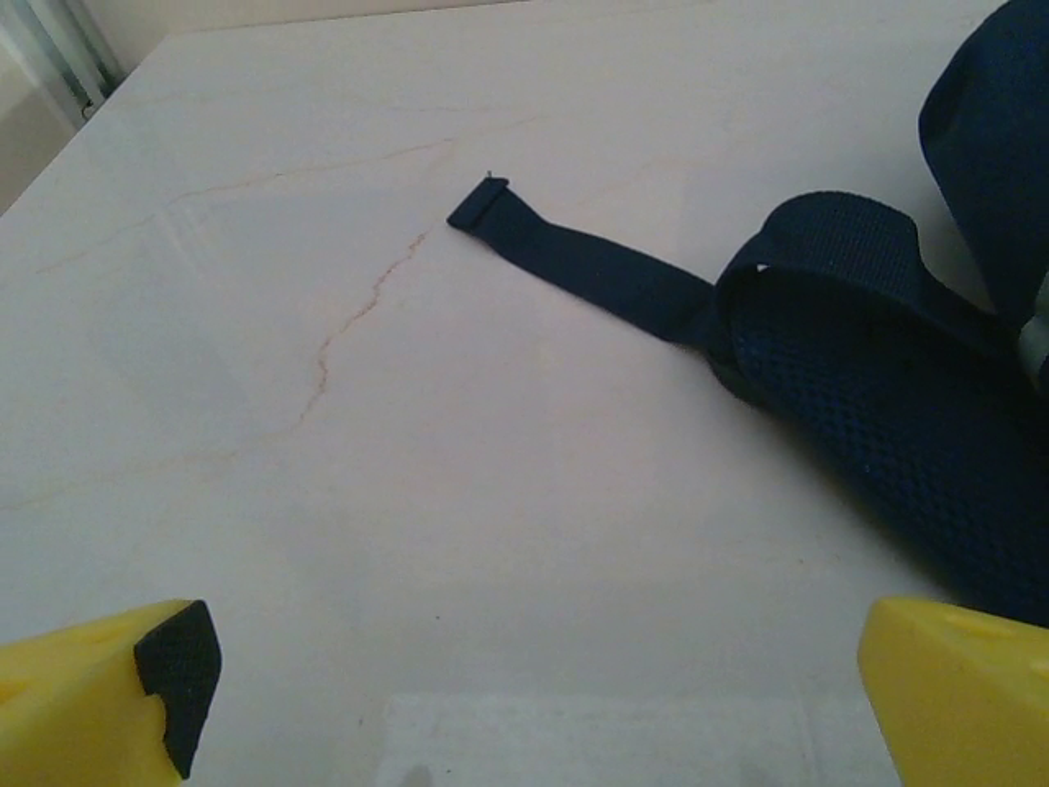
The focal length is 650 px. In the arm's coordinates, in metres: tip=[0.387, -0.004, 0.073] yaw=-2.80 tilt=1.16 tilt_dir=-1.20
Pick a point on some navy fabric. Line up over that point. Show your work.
Navy fabric: at (825, 323)
Spot straight below the gripper: (558, 732)
Error right in the image ≈ 0.072 m
Error up in the image ≈ 0.082 m
Image right, in the arm's axes = (cos(yaw), sin(yaw)) = (cos(-2.80), sin(-2.80)) = (-0.942, -0.335)
Image up, in the arm's axes = (-sin(yaw), cos(yaw)) = (0.335, -0.942)
Move = error right × image right + error up × image up = 0.072 × (-0.942, -0.335) + 0.082 × (0.335, -0.942) = (-0.040, -0.101) m
Goal = tip + move = (0.387, -0.004) + (-0.040, -0.101) = (0.347, -0.105) m
Length of the move = √((-0.040)² + (-0.101)²) = 0.109 m
Lined up before the move (within 0.02 m)? 0.109 ≥ 0.02, so no
